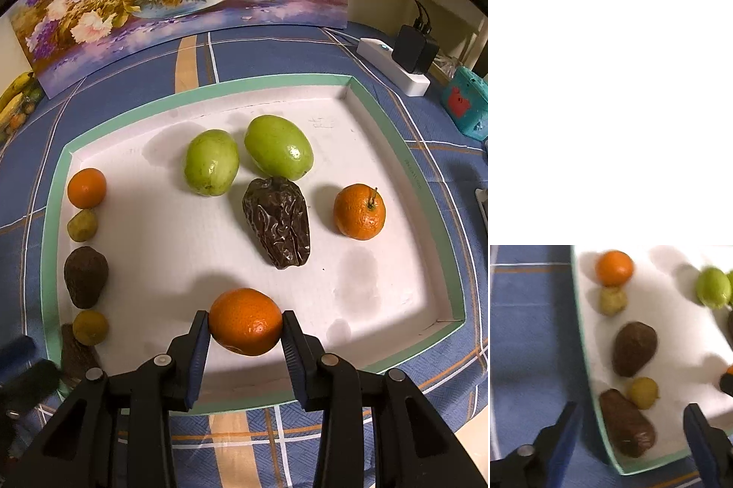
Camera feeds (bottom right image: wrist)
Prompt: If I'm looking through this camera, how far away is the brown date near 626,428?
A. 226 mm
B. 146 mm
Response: B

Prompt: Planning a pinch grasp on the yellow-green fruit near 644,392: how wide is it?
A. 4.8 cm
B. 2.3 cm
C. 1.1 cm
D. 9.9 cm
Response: B

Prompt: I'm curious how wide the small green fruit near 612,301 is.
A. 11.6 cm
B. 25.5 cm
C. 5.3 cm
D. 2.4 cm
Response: D

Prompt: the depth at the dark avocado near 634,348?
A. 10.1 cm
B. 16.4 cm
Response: B

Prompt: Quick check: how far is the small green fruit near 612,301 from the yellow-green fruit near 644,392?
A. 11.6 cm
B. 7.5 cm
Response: B

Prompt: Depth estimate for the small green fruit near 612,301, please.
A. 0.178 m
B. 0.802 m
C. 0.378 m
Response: A

